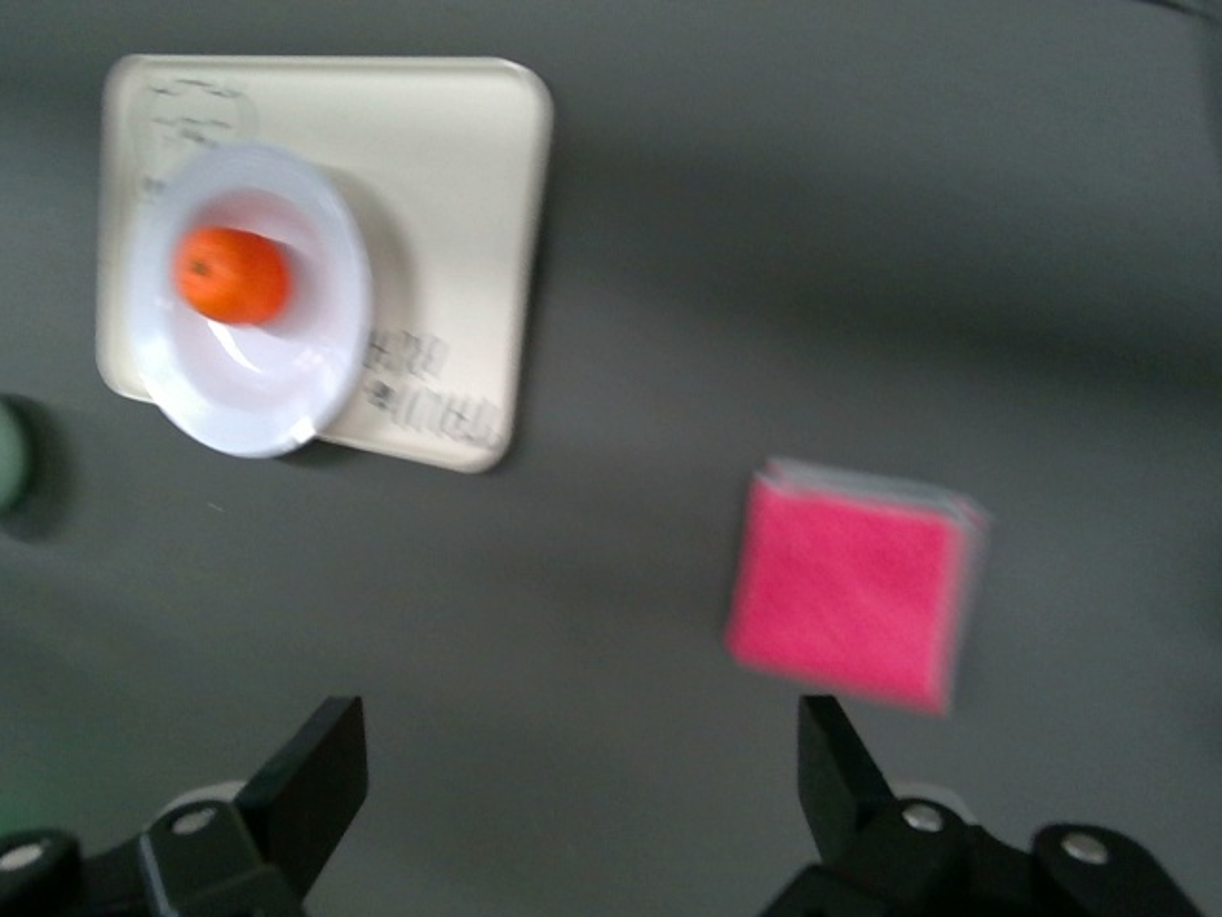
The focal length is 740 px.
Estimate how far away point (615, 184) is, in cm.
46.3
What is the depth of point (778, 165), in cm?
43.0
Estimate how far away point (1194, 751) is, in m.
0.390
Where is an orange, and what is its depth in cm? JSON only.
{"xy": [231, 272], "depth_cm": 49.9}
